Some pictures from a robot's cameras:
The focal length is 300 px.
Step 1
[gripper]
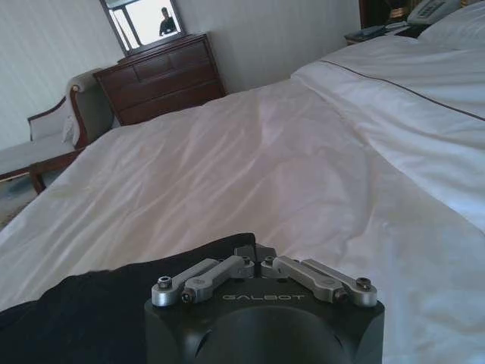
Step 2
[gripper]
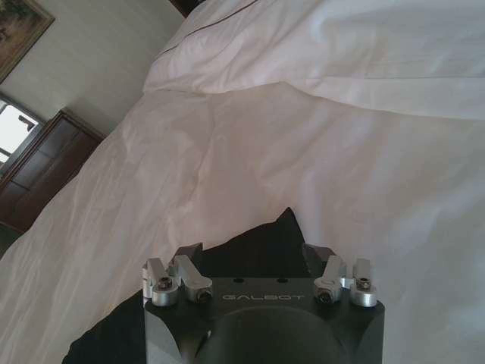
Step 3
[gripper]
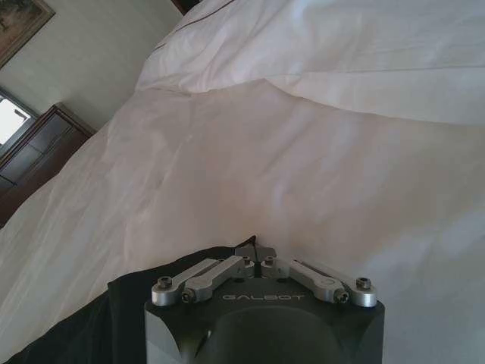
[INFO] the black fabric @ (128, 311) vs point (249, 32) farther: point (249, 32)
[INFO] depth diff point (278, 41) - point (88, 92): -264.8 cm
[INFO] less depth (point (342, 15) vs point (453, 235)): point (453, 235)
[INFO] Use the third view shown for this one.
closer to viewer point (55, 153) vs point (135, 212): point (135, 212)
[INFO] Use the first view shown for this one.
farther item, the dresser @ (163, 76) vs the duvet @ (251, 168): the dresser
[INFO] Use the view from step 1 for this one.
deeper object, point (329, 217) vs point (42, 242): point (42, 242)
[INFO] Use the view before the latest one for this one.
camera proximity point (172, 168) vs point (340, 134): point (340, 134)
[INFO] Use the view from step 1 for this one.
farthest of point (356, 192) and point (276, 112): point (276, 112)
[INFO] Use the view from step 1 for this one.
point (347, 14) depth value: 297.7 cm
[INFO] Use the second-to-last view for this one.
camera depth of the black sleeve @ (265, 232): 27.5 cm
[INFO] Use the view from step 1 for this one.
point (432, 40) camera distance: 131.7 cm
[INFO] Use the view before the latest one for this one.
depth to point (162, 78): 112.8 cm
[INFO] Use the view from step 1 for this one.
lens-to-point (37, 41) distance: 297.6 cm
